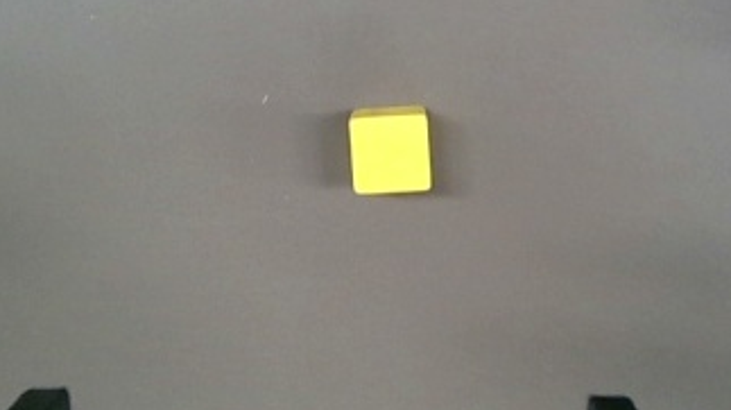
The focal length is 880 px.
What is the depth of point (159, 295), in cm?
62.4
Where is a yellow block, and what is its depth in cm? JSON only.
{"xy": [390, 152], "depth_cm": 56.2}
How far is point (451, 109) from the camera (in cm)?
60.5
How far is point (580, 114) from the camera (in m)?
0.603
